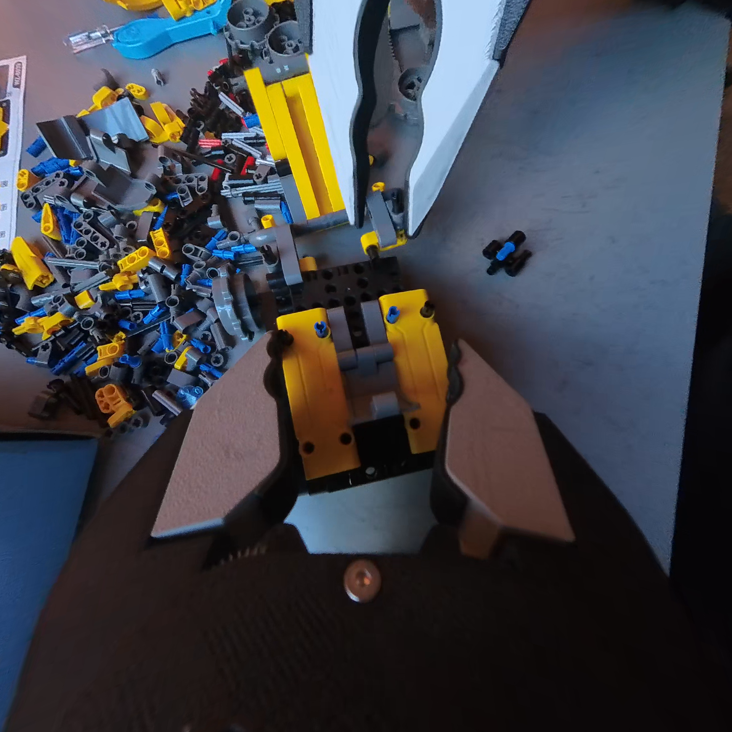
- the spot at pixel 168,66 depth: 8.9 inches
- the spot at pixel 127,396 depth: 6.7 inches
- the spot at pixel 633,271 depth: 6.8 inches
